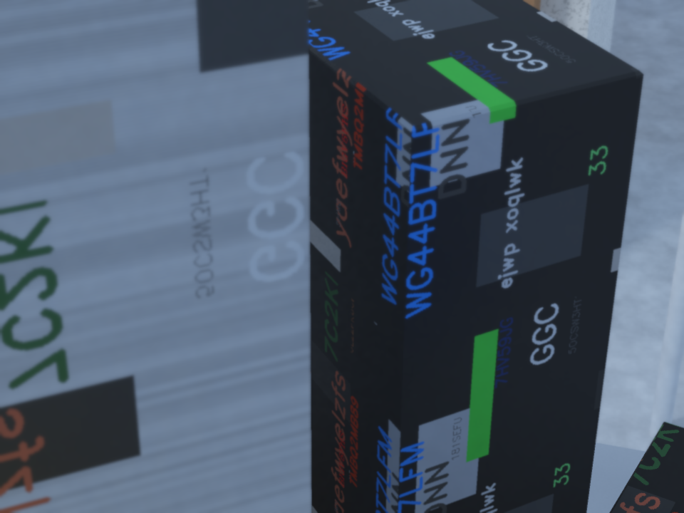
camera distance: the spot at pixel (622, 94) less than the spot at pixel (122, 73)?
No
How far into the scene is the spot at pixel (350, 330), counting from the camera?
0.366 m
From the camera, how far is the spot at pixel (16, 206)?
0.222 m
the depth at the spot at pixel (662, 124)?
2.793 m
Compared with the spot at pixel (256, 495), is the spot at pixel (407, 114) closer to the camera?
No
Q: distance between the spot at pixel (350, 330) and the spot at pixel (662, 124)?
2.520 m
